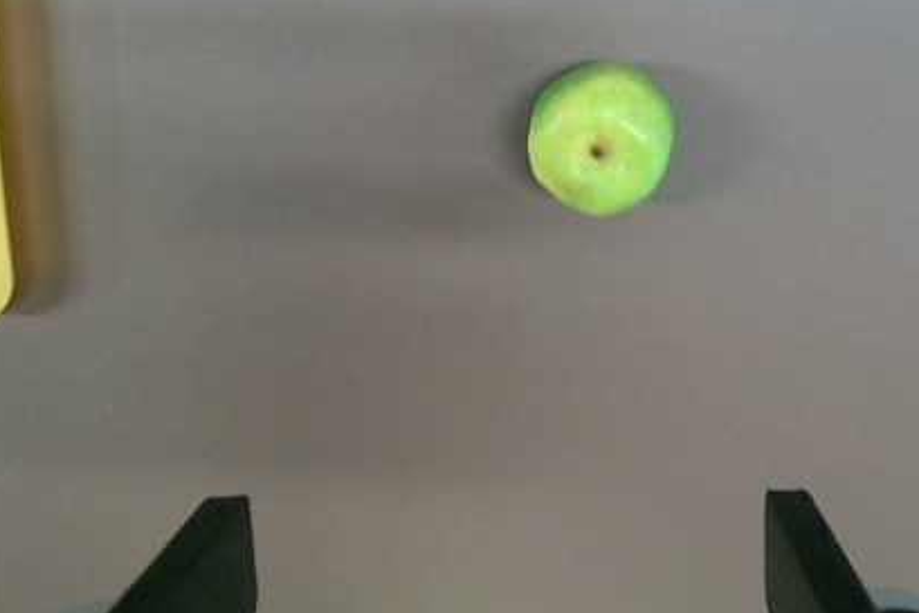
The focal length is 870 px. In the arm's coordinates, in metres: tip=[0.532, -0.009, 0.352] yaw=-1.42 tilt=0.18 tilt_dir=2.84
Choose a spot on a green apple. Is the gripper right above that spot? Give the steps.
Green apple: at (603, 131)
Going straight down, the gripper lands at: (585, 151)
Offset right in the image ~ 0.009 m
Offset up in the image ~ 0.011 m
Image right, in the arm's axes = (cos(yaw), sin(yaw)) = (cos(-1.42), sin(-1.42)) = (0.150, -0.989)
Image up, in the arm's axes = (-sin(yaw), cos(yaw)) = (0.989, 0.150)
Move = offset right * image right + offset up * image up = 0.009 * (0.150, -0.989) + 0.011 * (0.989, 0.150) = (0.012, -0.007) m
Goal = tip + move = (0.532, -0.009) + (0.012, -0.007) = (0.544, -0.016) m
Length of the move = sqrt(0.012**2 + (-0.007)**2) = 0.014 m
Lined up (within 0.02 m)? 0.014 < 0.02, so yes
